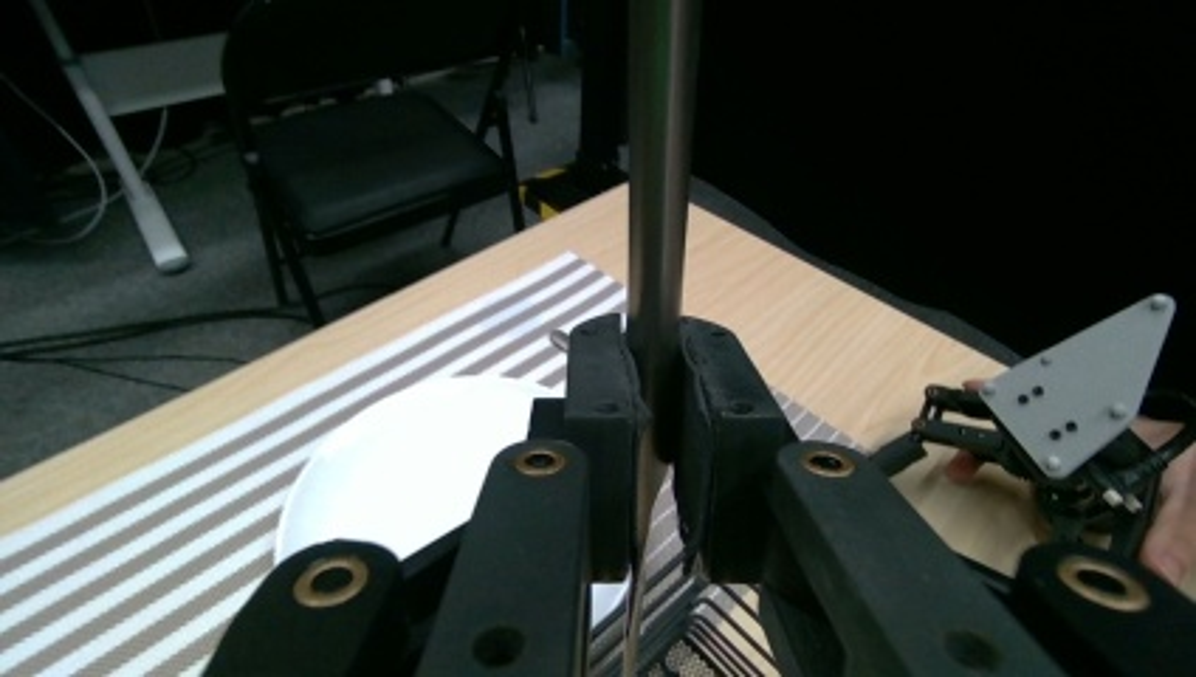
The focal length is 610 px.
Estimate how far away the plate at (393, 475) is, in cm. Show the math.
Actual size ≈ 17.8 cm
Opposite edges: (275, 549), (543, 388)
Apparent size = sqrt((543 - 275)^2 + (549 - 388)^2) = 313 px
Distance = focal length * actual size / apparent size = 610 * 17.8 / 313 = 34.7 cm
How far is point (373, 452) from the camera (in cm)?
37.6
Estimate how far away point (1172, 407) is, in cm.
30.9
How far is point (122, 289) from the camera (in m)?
1.426
